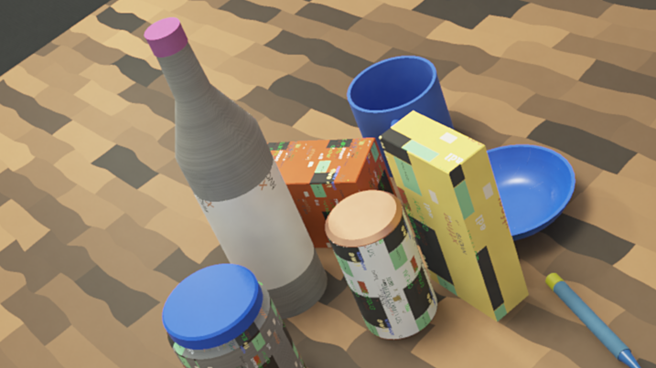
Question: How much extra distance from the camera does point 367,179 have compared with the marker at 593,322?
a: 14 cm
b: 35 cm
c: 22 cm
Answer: a

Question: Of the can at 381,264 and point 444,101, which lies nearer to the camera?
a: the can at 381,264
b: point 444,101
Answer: a

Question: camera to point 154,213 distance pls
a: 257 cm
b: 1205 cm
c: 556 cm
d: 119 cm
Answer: d

